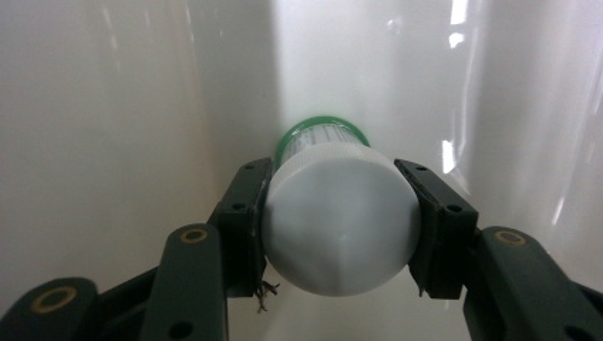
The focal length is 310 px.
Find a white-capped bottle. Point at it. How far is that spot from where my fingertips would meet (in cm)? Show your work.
Where the fingertips would meet: at (325, 188), depth: about 11.2 cm
White-capped bottle: at (340, 219), depth: about 7.8 cm
Forward = object depth - fingertip depth = 7.8 - 11.2 = -3.4 cm
Right of the fingertips: about 0.1 cm
Down from the fingertips: about 0.6 cm
Total distance = sqrt(forward^2 + right^2 + down^2) = sqrt((-3.4)^2 + 0.1^2 + 0.6^2) = 3.5 cm
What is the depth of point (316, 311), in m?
0.165
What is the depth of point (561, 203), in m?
0.136
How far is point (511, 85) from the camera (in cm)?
11.8
